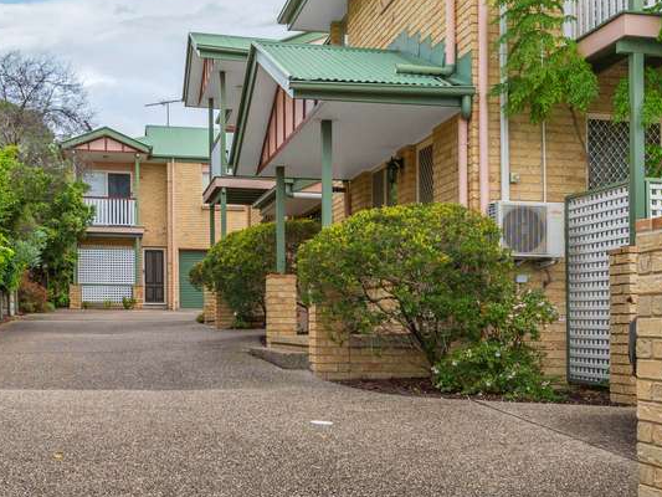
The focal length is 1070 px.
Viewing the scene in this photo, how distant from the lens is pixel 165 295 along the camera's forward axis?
3871 cm

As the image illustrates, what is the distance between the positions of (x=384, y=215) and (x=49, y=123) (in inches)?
1061

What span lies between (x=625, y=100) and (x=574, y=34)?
1251 millimetres

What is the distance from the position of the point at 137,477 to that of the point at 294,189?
13.8 metres

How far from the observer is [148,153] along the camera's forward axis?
38465 millimetres

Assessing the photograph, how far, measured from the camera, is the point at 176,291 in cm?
3895

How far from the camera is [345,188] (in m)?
19.8

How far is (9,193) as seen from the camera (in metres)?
21.7

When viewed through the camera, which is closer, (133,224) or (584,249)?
(584,249)

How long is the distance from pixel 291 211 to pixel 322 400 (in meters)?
14.7

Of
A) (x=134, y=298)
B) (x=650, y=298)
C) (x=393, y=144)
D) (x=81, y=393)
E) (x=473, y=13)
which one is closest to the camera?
(x=650, y=298)

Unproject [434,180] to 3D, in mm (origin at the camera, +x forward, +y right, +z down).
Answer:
(13788, 1337, -895)

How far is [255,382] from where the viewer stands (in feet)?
37.0

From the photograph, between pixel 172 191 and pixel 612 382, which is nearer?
pixel 612 382

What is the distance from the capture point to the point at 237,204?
88.9 feet

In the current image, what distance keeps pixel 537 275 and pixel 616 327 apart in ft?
4.60

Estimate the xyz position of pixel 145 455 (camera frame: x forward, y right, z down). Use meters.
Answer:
(6.94, -1.16, 1.28)

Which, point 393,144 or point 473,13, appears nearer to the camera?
point 473,13

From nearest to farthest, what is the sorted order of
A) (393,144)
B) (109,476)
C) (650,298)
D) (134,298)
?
(650,298), (109,476), (393,144), (134,298)

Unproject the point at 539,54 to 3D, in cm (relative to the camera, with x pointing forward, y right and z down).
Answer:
(1101, 219, -205)

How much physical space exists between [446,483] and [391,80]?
6.35m

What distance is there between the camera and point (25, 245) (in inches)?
922

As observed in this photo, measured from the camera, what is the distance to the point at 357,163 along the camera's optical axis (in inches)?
664
